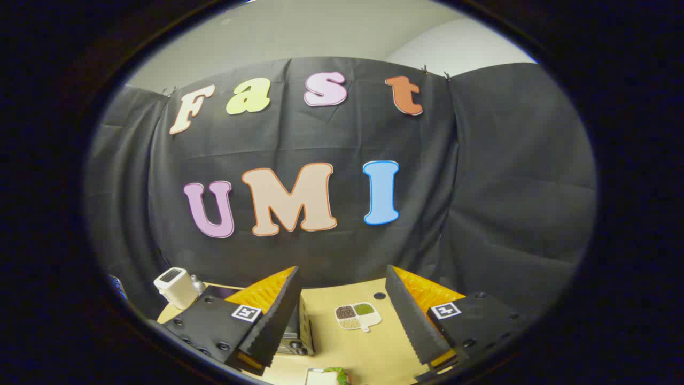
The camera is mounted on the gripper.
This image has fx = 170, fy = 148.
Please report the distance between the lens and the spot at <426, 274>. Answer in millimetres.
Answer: 891 millimetres
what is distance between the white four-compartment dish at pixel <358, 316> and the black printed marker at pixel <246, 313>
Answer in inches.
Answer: 24.7 inches
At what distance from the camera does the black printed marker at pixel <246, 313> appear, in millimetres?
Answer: 59 millimetres
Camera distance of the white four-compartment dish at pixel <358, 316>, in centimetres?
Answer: 50.6 centimetres
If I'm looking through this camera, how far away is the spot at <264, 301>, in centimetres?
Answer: 8.0 centimetres
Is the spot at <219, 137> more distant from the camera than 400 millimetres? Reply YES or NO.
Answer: YES
